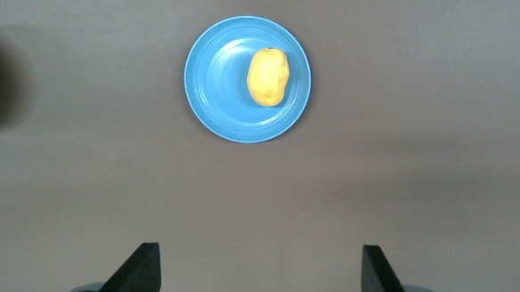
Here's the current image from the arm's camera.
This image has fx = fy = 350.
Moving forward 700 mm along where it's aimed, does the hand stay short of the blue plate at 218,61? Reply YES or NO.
NO
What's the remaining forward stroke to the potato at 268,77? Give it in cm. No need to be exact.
36 cm ahead.
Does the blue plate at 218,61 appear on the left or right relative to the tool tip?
It's left for the blue plate at 218,61.
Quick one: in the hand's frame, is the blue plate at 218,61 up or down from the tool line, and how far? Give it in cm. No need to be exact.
It's 12 cm up in the gripper's frame.
